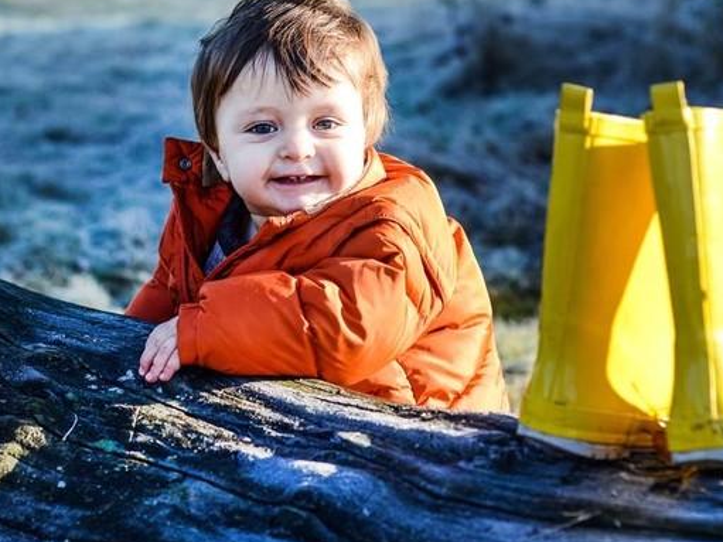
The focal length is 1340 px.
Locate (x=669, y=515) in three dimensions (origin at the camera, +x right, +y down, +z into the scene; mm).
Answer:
(455, 361, 1997)

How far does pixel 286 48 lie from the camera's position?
9.05 feet

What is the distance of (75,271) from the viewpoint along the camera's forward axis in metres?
6.02

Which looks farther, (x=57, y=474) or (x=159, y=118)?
(x=159, y=118)

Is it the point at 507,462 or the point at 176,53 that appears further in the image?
the point at 176,53

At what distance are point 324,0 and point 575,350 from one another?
108 centimetres

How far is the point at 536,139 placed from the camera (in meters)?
7.99

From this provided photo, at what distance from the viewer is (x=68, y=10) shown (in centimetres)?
1366

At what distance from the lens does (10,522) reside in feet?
7.41

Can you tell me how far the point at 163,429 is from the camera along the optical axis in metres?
2.43

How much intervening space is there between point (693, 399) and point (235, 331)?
898mm

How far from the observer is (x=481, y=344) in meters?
3.07

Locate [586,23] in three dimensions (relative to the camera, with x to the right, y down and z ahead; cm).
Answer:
(173, -191, 1035)

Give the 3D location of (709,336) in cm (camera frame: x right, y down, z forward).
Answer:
(54, 10, 209)

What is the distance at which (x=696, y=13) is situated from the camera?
8.99m

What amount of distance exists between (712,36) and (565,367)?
7058 millimetres

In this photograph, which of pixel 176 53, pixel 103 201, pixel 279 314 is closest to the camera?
pixel 279 314

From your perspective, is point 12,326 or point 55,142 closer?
point 12,326

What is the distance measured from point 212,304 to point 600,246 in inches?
30.5

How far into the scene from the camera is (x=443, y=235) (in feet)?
9.31

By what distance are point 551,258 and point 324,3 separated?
3.08ft

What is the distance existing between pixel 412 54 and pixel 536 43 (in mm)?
1165

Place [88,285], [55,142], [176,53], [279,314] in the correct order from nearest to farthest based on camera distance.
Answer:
1. [279,314]
2. [88,285]
3. [55,142]
4. [176,53]
